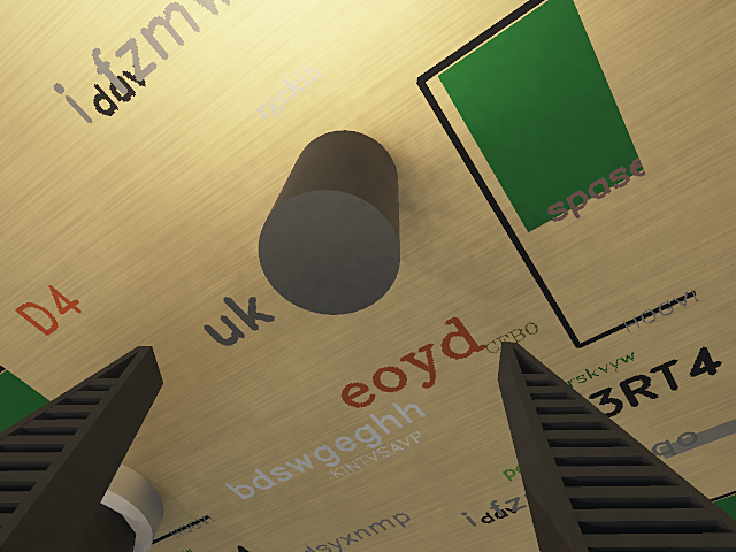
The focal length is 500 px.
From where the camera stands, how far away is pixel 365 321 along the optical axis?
239mm

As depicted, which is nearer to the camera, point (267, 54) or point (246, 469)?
point (267, 54)

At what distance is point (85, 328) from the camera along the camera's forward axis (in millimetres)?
248

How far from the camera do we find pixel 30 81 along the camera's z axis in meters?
0.190

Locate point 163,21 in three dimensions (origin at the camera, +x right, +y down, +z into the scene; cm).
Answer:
(-7.0, -8.8, 17.7)

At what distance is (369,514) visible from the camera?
1.038 ft

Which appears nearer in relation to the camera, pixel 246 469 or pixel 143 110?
pixel 143 110

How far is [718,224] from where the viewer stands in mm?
206

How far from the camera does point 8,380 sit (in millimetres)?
268

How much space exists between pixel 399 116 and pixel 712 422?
237 mm

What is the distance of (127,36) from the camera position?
180 millimetres

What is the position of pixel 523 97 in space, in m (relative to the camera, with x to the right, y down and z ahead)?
(0.058, -0.066, 0.184)

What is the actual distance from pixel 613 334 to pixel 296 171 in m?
0.171

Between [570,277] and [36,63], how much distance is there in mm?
228

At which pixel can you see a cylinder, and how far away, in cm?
(335, 227), 14.5 cm

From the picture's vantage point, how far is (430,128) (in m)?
0.191

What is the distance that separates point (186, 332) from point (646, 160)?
0.218 m
